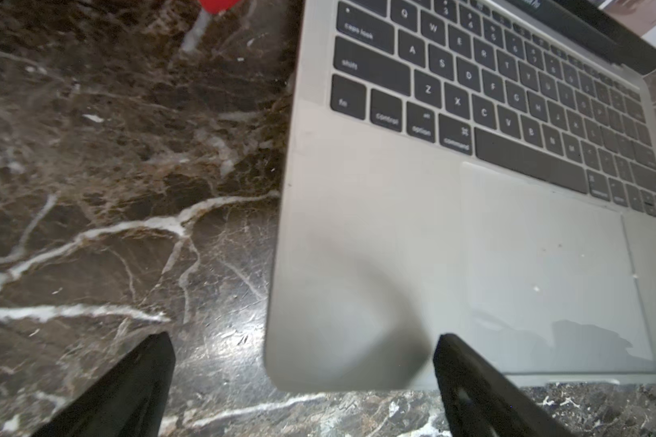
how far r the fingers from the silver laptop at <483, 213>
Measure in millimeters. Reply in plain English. The gap between the jaw tips and the silver laptop at <483, 213> is about 102 mm.
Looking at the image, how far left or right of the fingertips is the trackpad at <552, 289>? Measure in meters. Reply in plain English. The left/right gap between the gripper fingers and the trackpad at <552, 289> measures 0.13 m right.
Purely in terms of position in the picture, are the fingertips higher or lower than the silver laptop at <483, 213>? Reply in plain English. The fingertips are lower in the picture.
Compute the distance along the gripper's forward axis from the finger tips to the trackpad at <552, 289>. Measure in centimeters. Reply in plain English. For the fingertips to be even with the trackpad at <552, 289>, the arm must advance 4 cm.
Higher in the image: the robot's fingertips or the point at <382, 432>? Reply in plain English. The robot's fingertips are higher in the image.
